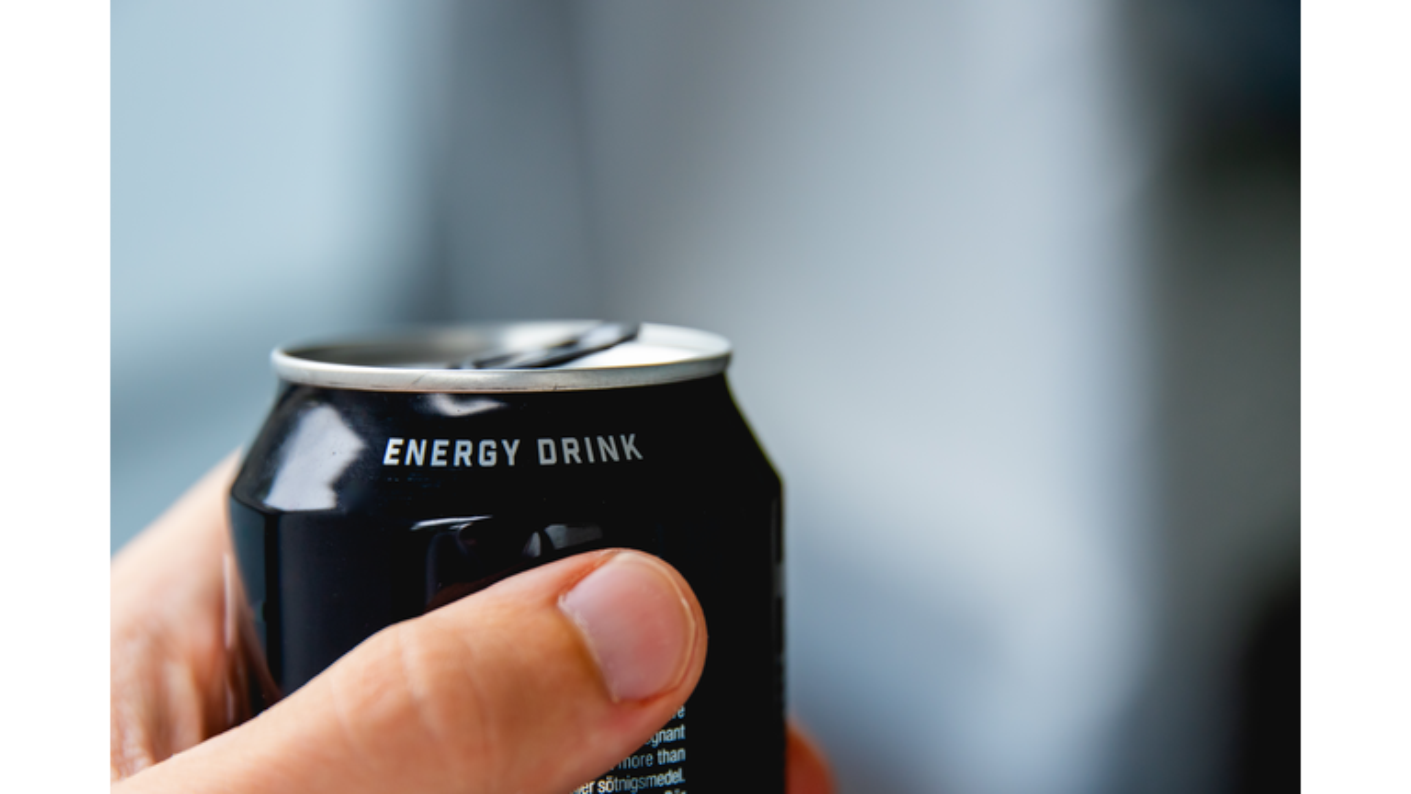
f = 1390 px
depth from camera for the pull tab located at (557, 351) 6.7 inches
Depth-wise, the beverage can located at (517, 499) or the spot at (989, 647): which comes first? the beverage can located at (517, 499)
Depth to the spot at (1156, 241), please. 8.9 inches
